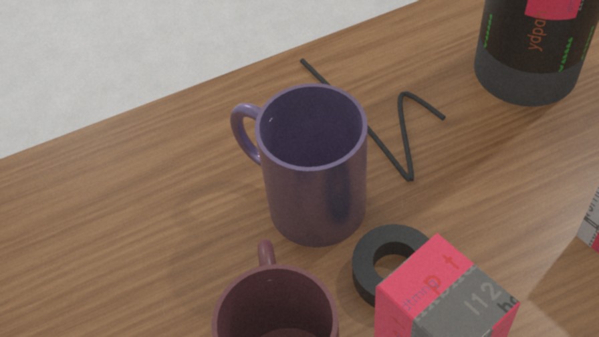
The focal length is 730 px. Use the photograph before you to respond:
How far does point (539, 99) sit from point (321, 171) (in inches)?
9.27

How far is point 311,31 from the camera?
1598 mm

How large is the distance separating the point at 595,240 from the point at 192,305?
29.1 cm

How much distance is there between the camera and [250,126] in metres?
0.618

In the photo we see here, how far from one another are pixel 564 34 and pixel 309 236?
0.793 ft

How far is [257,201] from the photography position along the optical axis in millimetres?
573

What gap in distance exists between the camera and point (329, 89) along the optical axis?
0.507 metres

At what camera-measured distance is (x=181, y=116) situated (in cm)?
62.9

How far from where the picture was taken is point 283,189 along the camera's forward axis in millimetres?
494

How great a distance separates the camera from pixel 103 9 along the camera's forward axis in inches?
66.41

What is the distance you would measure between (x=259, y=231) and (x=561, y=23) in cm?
27.1

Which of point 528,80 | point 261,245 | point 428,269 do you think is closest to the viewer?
point 428,269

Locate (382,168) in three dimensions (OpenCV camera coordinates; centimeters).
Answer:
(6.6, 0.0, 58.3)

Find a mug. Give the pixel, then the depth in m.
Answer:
(309, 141), 0.558 m

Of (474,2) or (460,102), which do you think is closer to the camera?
(460,102)

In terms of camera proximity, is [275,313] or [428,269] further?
[275,313]

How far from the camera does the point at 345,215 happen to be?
52.1 centimetres

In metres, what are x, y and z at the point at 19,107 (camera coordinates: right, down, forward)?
(-0.583, -0.127, 1.524)
